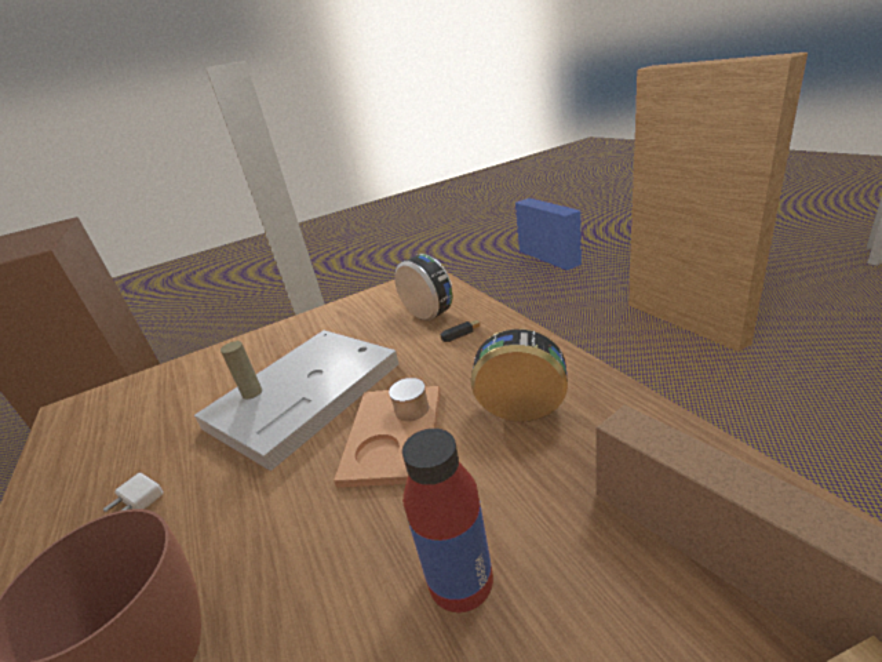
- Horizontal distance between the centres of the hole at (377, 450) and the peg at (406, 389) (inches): 2
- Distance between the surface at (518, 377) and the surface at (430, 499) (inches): 7
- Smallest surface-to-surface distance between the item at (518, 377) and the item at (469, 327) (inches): 5
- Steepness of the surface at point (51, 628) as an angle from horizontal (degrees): 81
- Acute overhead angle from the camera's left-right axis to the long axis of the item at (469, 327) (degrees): 27
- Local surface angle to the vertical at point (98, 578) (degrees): 9
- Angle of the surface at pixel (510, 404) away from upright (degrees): 0
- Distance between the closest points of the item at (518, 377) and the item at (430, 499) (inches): 5
